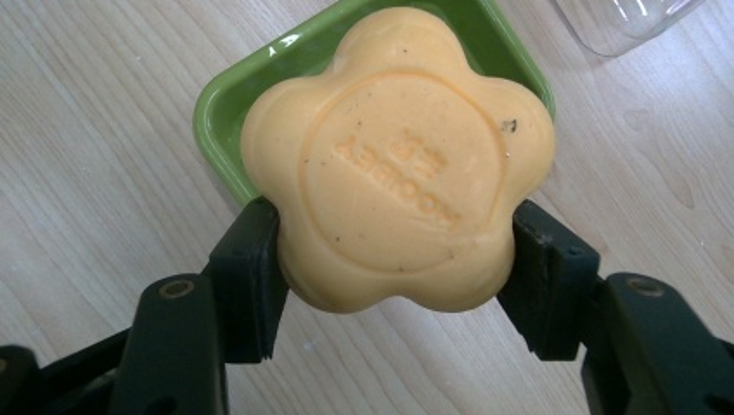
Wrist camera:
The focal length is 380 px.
From this photo, how wide is the soap bar?
1: 4.8 inches 2: 2.4 inches
2
I'd like to know which is nearer the camera: the green dish or the soap bar.
1: the soap bar 2: the green dish
1
